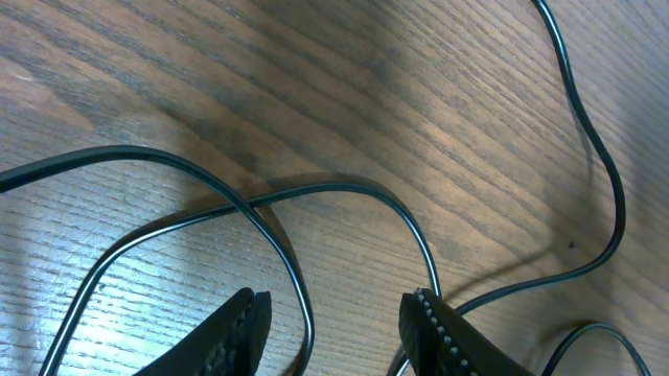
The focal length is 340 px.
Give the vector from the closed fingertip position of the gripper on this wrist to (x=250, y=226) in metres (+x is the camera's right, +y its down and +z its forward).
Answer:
(-0.035, -0.018, 0.046)

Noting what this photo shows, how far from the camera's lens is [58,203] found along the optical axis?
0.117 m

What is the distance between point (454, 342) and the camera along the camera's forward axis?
0.215 ft

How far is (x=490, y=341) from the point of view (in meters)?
0.195

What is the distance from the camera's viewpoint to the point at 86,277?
121 mm

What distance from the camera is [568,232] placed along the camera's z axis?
21.1 cm

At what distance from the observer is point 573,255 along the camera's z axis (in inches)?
8.45

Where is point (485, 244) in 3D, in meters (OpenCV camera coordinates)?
(0.082, 0.031, 0.188)

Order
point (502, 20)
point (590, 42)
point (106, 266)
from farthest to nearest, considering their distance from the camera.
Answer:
point (590, 42) > point (502, 20) > point (106, 266)

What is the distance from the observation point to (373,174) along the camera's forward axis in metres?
0.160

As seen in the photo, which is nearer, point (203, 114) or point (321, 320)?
point (203, 114)

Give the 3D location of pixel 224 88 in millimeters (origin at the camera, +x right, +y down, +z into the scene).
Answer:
(-45, -40, 133)

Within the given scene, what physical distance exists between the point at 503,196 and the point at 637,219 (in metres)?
0.126

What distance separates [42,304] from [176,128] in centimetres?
7.7

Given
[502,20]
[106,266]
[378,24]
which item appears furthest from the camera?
[502,20]

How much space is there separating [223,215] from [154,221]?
25 mm

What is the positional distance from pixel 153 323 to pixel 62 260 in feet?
0.128

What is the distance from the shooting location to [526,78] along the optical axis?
0.189m

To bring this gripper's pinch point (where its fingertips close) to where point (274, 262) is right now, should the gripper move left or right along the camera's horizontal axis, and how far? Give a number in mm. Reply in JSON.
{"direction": "left", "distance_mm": 26}

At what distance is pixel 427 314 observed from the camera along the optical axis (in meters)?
0.081

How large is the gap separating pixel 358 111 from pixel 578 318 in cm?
20.3

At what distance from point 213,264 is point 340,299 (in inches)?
2.34

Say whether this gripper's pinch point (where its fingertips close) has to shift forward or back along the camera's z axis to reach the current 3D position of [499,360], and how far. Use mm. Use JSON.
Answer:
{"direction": "back", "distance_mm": 37}

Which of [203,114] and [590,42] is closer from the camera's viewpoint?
[203,114]

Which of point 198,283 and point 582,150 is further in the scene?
point 582,150

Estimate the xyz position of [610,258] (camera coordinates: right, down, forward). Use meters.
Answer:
(0.186, 0.047, 0.228)

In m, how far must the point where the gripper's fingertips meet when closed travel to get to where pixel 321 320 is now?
0.067
